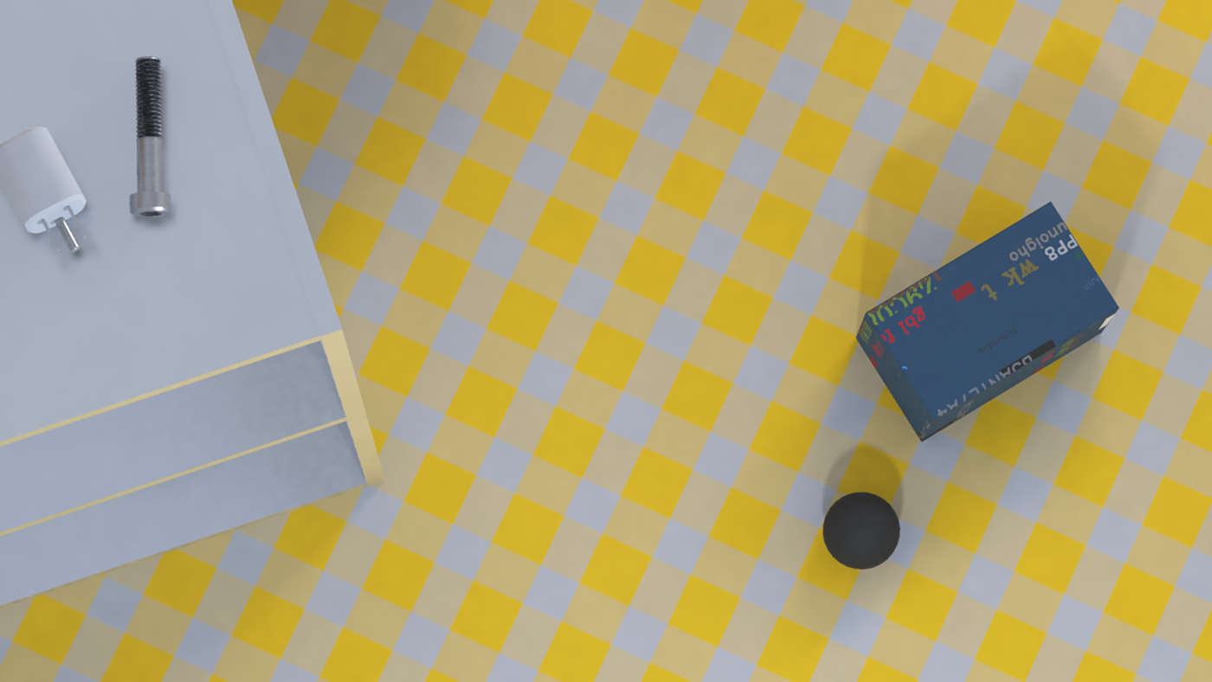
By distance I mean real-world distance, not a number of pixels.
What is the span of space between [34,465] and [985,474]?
553 millimetres

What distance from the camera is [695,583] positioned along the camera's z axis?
2.24 m

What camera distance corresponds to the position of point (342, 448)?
224.4 cm

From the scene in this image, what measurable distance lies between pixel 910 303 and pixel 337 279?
1.072 feet

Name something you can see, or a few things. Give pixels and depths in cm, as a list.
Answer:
- bolt (149,143): 180.6 cm
- charger (41,184): 178.7 cm

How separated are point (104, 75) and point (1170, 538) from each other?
2.382ft

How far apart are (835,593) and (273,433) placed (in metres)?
0.38

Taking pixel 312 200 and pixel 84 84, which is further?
pixel 312 200

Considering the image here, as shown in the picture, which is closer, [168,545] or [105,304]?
[105,304]

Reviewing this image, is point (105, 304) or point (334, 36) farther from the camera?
point (334, 36)

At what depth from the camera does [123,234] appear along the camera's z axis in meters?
1.81

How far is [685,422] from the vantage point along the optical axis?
88.94 inches

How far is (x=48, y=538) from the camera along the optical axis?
7.325ft

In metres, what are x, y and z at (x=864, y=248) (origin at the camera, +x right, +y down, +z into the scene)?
(0.146, -0.052, 2.279)

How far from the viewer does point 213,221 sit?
181.5 centimetres

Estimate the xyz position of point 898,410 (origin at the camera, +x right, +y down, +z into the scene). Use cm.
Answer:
(16.4, 3.9, 226.2)

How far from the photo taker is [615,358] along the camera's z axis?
2.27m

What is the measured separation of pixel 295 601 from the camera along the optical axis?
223.8 cm
